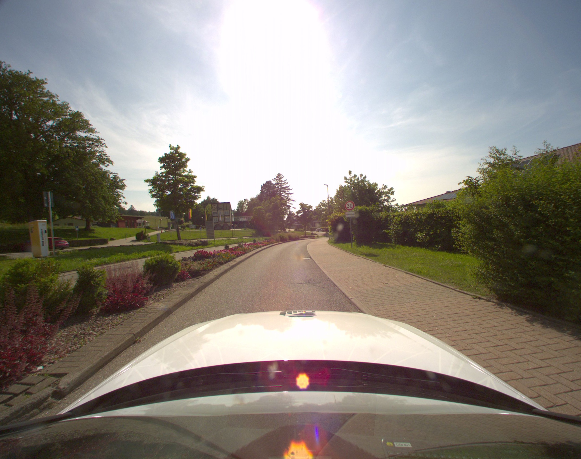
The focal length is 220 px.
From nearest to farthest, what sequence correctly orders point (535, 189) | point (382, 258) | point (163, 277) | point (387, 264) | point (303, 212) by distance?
point (535, 189)
point (163, 277)
point (387, 264)
point (382, 258)
point (303, 212)

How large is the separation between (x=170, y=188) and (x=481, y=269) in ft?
78.7

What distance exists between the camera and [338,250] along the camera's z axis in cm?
1450

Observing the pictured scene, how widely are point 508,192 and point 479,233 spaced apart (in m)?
0.81

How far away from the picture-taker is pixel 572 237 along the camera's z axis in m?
2.58

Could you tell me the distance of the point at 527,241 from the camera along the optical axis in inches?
124

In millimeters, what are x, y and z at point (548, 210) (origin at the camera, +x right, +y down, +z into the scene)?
(3356, -227, 2873)

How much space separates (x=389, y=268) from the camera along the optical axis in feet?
23.4

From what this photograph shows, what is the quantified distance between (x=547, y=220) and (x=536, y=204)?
0.36 metres

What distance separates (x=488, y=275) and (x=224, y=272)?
7.20 meters

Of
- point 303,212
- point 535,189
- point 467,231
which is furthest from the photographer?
point 303,212

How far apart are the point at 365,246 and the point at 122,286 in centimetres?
1225

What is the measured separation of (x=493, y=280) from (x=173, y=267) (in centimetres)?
702

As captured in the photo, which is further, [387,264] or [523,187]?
[387,264]

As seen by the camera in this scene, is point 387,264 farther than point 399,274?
Yes

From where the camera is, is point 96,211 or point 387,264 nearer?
point 387,264

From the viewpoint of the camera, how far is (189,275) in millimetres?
6896

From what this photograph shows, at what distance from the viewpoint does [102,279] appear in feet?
13.4

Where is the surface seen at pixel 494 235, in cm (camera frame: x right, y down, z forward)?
(340, 13, 369)

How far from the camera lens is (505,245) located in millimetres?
3439

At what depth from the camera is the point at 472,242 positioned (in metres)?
4.09

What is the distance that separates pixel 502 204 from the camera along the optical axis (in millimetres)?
3415

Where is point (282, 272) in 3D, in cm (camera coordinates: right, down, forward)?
(-45, 162, 812)
